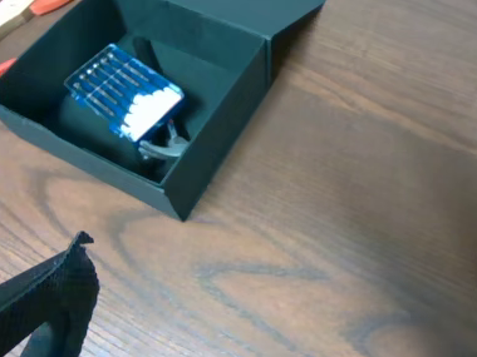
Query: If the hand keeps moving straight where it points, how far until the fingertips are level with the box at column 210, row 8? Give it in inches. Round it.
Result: Close to 15 inches.
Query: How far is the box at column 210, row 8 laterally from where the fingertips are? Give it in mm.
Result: Roughly 83 millimeters to the left for the box at column 210, row 8.
